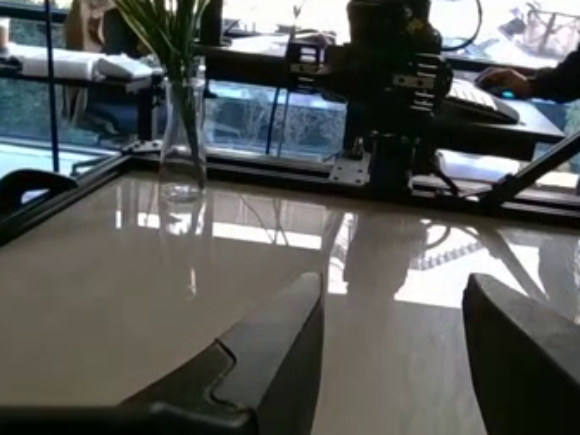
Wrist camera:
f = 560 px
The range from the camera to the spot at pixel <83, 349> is 0.411 metres.
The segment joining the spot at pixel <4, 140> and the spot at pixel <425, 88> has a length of 3.627 metres.
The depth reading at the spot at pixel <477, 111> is 1.085 metres.
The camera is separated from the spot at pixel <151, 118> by 2.325 metres.
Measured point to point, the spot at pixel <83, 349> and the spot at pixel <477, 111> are 0.904 metres apart.
